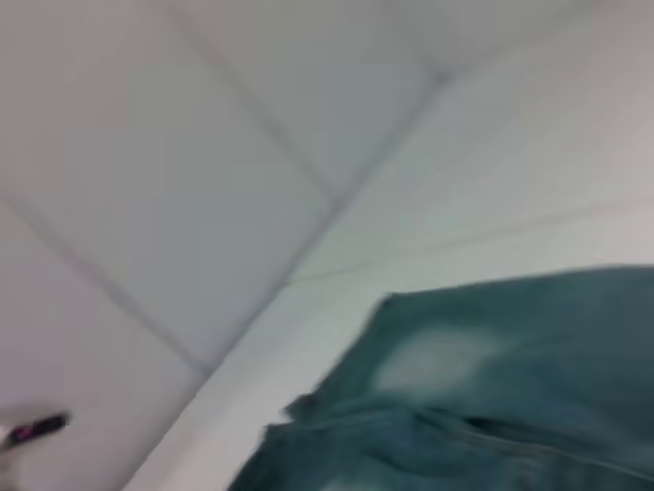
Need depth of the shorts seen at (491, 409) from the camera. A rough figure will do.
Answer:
44 cm
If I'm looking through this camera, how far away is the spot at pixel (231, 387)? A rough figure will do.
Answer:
93 cm
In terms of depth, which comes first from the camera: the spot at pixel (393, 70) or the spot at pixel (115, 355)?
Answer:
The spot at pixel (115, 355)
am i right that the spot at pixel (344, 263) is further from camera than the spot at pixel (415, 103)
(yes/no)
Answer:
No
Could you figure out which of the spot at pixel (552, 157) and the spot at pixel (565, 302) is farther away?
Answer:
The spot at pixel (552, 157)
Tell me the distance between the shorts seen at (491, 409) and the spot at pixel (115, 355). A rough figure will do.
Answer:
68 cm
